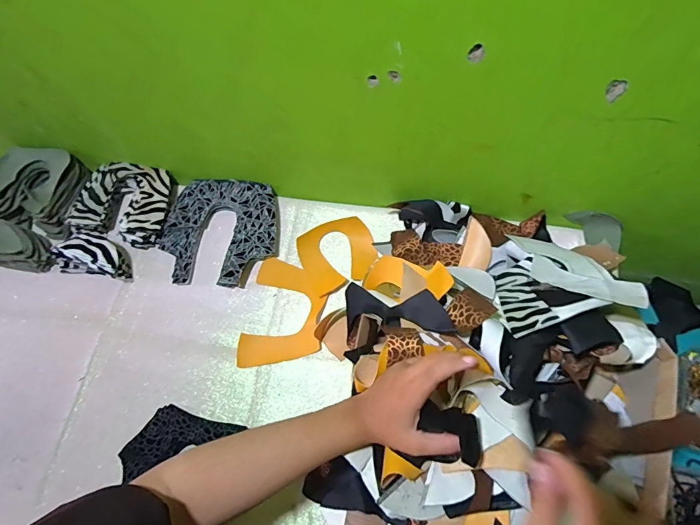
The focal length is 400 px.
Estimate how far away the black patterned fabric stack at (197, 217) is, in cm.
67.9
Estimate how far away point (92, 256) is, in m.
0.64
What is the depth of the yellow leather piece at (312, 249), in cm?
65.1
